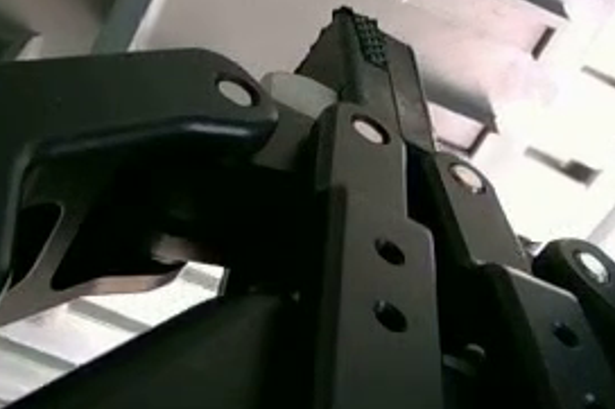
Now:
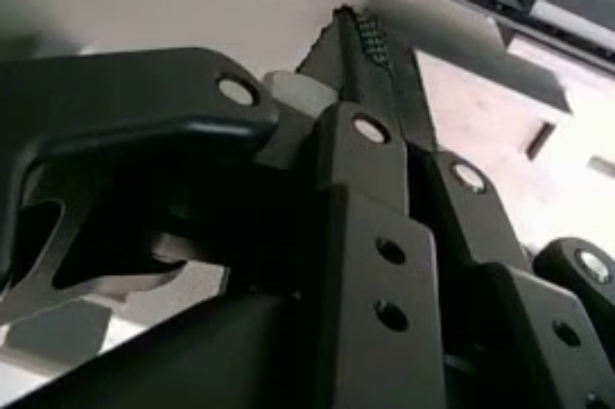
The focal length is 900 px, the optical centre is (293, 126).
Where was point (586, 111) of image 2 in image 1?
[580, 17]
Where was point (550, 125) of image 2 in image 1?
[551, 29]
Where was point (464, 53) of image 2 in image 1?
out of view
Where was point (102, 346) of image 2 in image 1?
hidden
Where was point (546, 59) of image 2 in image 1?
out of view
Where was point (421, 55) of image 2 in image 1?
out of view
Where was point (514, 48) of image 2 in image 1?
out of view
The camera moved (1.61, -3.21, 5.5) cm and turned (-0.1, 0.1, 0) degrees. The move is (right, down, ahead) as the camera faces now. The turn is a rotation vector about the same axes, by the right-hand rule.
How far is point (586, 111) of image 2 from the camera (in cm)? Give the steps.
Match in image 1: (580, 17)
Lens distortion: small
Corrected for the turn = (580, 17) rotated by (0.1, -0.1, 0) degrees = (578, 15)
Shift in y = 15 - 111 = -96 px
Pixels from centre = 15 - 126 = -111 px
Depth = (focal length × move down - pixels from centre × move ahead) / shift = (900 × (-3.21) - (-111) × 5.5) / (-96) = (-2889 - (-610.5)) / (-96) = -2278.5 / (-96) = 23.7 cm
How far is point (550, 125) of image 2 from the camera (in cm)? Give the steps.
Match in image 1: (551, 29)
Lens distortion: small
Corrected for the turn = (551, 29) rotated by (0.1, -0.1, 0) degrees = (549, 27)
Shift in y = 27 - 125 = -98 px
Pixels from centre = 27 - 126 = -99 px
Depth = (focal length × move down - pixels from centre × move ahead) / shift = (900 × (-3.21) - (-99) × 5.5) / (-98) = (-2889 - (-544.5)) / (-98) = -2344.5 / (-98) = 23.9 cm
